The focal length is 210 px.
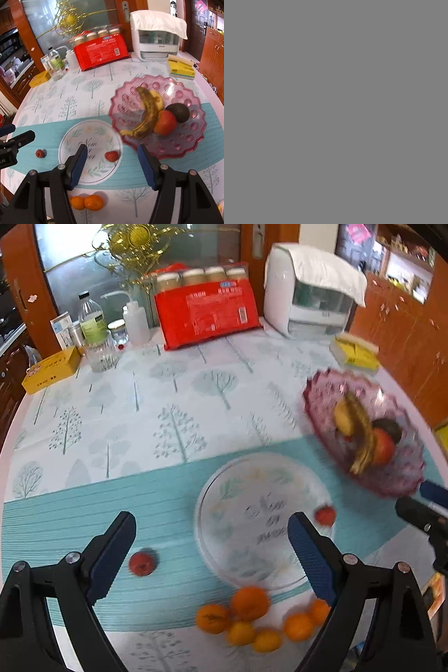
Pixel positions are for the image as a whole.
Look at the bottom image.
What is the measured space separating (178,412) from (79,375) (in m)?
0.329

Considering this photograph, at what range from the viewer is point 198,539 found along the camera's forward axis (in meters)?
0.253

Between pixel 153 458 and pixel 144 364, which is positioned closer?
pixel 153 458

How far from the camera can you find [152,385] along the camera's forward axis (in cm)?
40.7

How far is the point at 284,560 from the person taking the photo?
0.791 feet

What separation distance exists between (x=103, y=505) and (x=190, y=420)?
201 mm

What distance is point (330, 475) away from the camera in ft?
1.023

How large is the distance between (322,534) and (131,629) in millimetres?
292

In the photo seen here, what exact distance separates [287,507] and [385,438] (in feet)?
0.682

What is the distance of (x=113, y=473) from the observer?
297mm

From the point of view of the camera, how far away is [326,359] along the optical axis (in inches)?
19.90

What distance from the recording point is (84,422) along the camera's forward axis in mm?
352

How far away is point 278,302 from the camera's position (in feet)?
1.563

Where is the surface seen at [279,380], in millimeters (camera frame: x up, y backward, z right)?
(145, -431, 122)

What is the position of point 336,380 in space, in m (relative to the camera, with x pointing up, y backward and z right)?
(0.137, -0.366, 0.225)

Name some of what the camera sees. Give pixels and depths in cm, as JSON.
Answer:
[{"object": "dark avocado", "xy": [389, 427], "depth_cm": 29.6}, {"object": "yellow fruit", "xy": [342, 420], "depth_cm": 32.7}, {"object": "tablecloth", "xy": [141, 403], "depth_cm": 37.9}, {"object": "browned banana", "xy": [362, 437], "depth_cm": 27.6}, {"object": "small red fruit", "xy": [141, 563], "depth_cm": 20.7}, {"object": "red tomato-like fruit", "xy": [384, 446], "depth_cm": 27.4}]

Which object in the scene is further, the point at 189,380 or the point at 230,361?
the point at 230,361

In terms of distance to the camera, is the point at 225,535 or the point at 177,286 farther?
the point at 177,286
